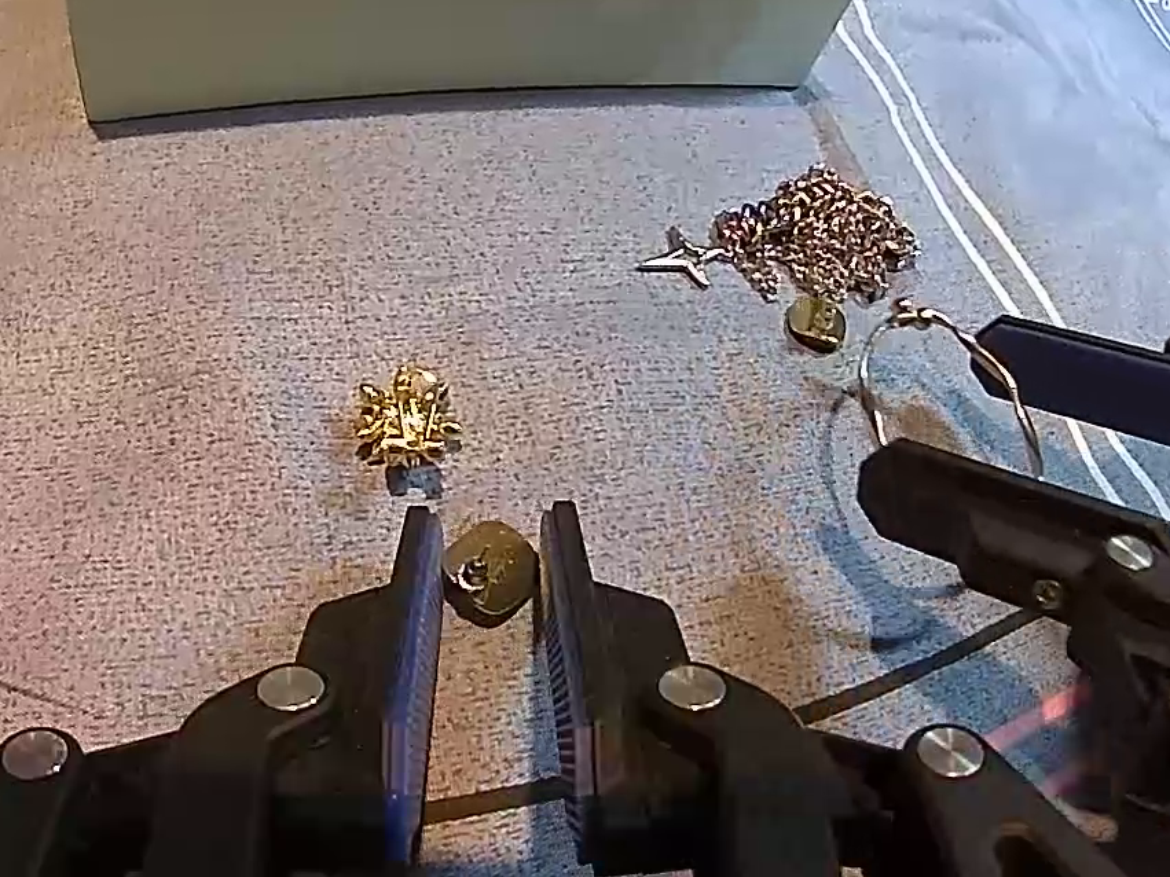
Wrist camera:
Along the image's vertical axis, the pale green jewelry box @ (231, 4) is displaced from the gold charm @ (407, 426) in this direction: up.
If the robot picked up the pale green jewelry box @ (231, 4), it would carry it to the gold charm by moving it to the right in the frame.
